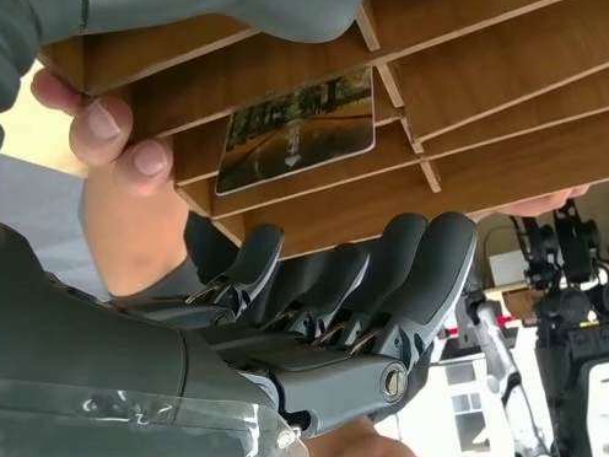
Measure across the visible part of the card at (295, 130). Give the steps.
Physical size ≈ 5.2 cm
Edges: (222, 154), (373, 106)
Apparent size = √((373 − 222)² + (154 − 106)²) = 158 px
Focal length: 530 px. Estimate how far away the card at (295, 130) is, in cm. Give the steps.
Distance = focal length × physical size ÷ apparent size = 530 × 5.2 ÷ 158 = 17.4 cm
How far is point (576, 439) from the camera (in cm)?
176.6
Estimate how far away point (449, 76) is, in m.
0.187
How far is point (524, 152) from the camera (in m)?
0.222
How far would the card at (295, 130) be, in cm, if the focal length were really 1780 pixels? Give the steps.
Distance = focal length × physical size ÷ apparent size = 1780 × 5.2 ÷ 158 = 58.6 cm
